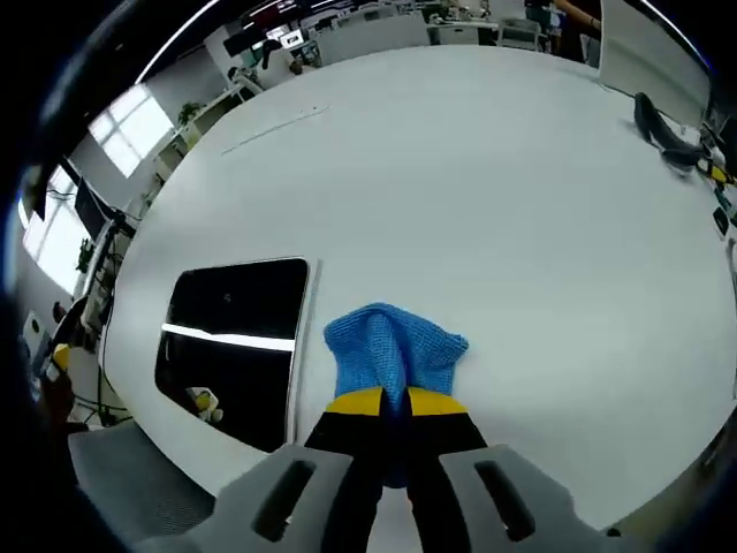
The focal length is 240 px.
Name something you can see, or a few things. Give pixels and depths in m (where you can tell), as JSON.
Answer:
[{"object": "mirror", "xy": [234, 342]}, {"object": "cloth", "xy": [392, 351], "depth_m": 0.107}]

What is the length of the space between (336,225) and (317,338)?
0.314ft

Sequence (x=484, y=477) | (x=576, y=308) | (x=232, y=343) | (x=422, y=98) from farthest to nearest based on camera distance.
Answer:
(x=422, y=98), (x=232, y=343), (x=576, y=308), (x=484, y=477)

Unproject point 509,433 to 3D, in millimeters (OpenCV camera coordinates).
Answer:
(75, 89, 106)

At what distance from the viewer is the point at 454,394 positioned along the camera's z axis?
0.411 ft

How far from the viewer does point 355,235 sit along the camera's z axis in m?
0.190

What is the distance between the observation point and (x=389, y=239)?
18.0 cm

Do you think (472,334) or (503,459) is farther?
(472,334)

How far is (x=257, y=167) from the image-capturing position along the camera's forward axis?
294 mm

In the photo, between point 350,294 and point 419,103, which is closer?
point 350,294

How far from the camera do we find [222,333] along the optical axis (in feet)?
0.564

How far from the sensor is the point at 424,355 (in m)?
0.107

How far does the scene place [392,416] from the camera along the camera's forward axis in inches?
3.72

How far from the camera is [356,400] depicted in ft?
0.302

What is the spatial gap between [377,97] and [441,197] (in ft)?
0.905

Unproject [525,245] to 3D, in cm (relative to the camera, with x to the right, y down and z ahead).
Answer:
(10.6, -2.6, 15.4)

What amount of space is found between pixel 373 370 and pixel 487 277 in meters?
0.096

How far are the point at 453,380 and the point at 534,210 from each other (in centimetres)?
14.9
